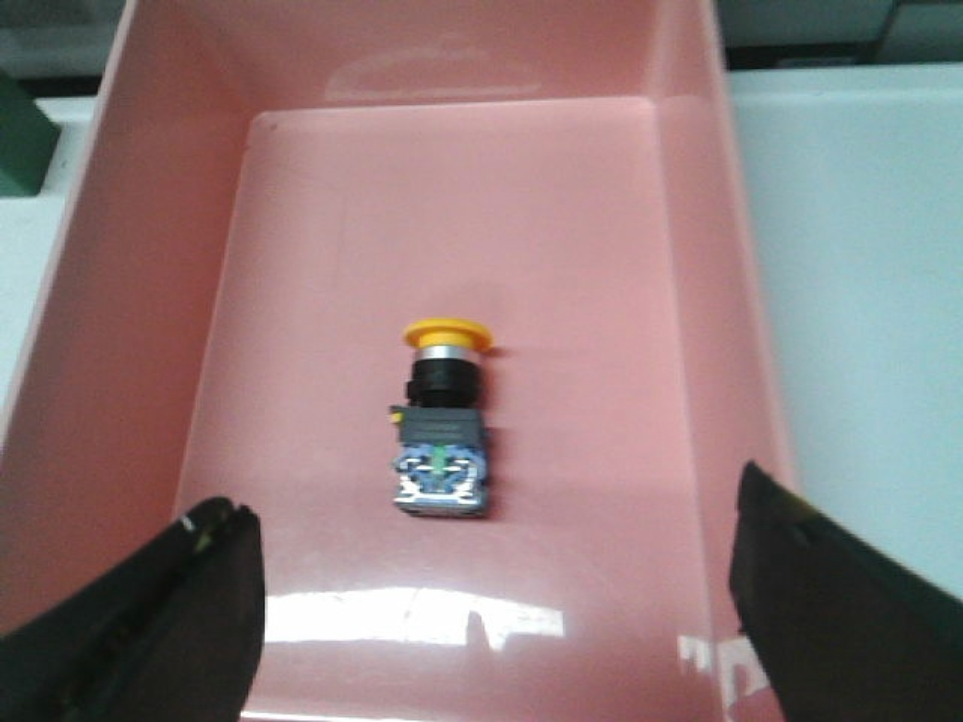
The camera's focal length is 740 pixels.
1. Must the jaws be moved left so they line up with the pink plastic bin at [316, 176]? Return a boolean.
true
2. Does the TCP fall short of the pink plastic bin after 71 cm along its heading? Return a boolean.
false
3. you need to point at the pink plastic bin - up or down in your camera picture? Tell me briefly.
Needs to go up.
